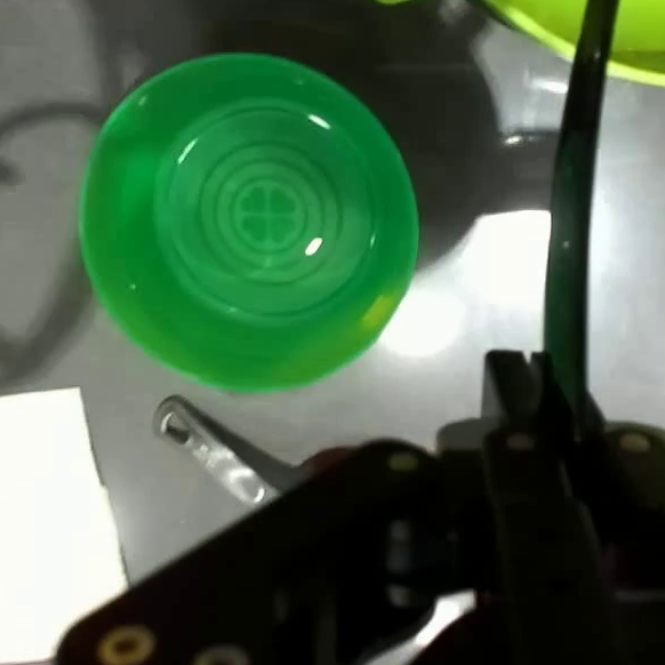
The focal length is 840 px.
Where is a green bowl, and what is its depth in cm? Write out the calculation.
Pixel: (130, 288)
Edge pixels: (94, 145), (402, 299)
Apparent size = sqrt((402 - 94)^2 + (299 - 145)^2) = 344 px
True size ≈ 11.9 cm
Depth = focal length * true size / apparent size = 840 * 11.9 / 344 = 29.1 cm
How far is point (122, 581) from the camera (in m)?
0.39
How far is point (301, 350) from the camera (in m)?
0.33
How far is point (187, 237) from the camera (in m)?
0.34
